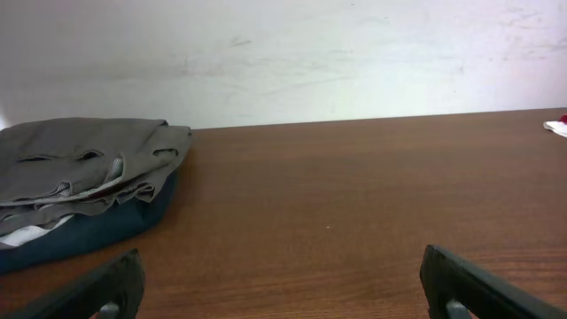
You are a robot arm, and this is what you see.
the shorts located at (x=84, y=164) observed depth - 36.6 centimeters.
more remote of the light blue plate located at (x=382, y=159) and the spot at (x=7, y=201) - Not in frame.
